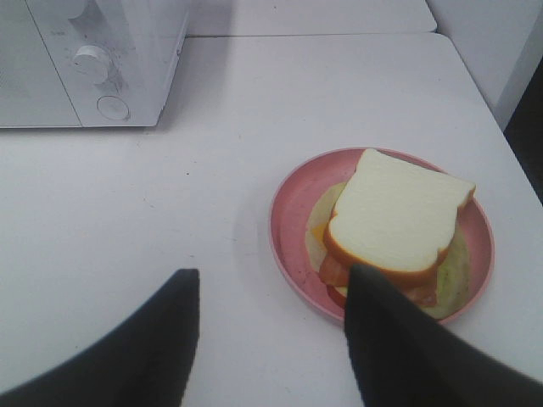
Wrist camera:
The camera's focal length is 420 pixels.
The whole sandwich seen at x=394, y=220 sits 0.372 m from the camera.
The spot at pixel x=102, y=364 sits 0.071 m from the camera.
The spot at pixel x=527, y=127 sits 0.552 m from the camera.
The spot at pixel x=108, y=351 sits 0.076 m from the camera.
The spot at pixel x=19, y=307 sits 0.391 m from the camera.
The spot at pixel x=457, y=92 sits 0.584 m from the camera.
